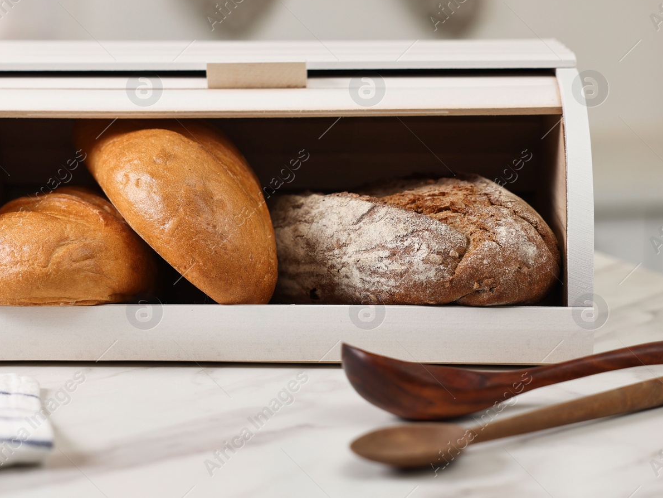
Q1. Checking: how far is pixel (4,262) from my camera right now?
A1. 53.0 cm.

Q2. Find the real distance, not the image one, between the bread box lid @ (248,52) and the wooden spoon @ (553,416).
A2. 29.5 cm.

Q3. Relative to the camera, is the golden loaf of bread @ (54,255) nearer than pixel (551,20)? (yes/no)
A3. Yes.

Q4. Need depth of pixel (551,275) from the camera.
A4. 54.6 cm.

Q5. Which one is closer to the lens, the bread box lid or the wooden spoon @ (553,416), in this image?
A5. The wooden spoon.

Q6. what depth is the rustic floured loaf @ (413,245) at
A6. 54.0 cm.

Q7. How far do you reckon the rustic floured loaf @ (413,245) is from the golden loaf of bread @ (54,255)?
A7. 20.1 cm.

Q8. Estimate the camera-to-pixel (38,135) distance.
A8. 71.0 cm.

